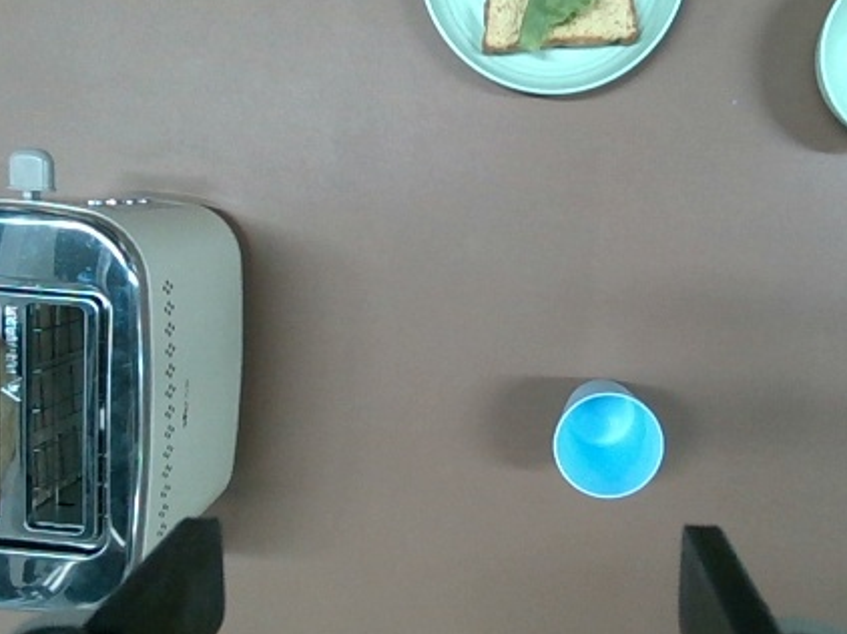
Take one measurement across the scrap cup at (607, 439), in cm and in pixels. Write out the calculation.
Actual span ≈ 8.4 cm
Endpoints: (567, 480), (643, 403)
Apparent span = √((643 - 567)² + (480 - 403)²) = 108 px
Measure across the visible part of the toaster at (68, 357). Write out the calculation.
Actual span ≈ 25.0 cm
Endpoints: (68, 201), (68, 606)
Apparent span = 606 - 201 = 405 px
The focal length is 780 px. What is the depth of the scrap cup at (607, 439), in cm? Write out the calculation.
Distance = focal length · actual span / apparent span = 780 · 8.4 / 108 = 60.7 cm
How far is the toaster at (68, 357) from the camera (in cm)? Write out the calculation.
Distance = focal length · actual span / apparent span = 780 · 25.0 / 405 = 48.1 cm
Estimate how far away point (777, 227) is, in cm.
61.1
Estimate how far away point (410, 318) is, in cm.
62.8
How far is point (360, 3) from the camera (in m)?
0.602
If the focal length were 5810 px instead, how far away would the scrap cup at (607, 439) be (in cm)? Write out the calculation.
Distance = focal length · actual span / apparent span = 5810 · 8.4 / 108 = 451.9 cm
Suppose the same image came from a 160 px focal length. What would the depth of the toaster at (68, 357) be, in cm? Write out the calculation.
Distance = focal length · actual span / apparent span = 160 · 25.0 / 405 = 9.9 cm
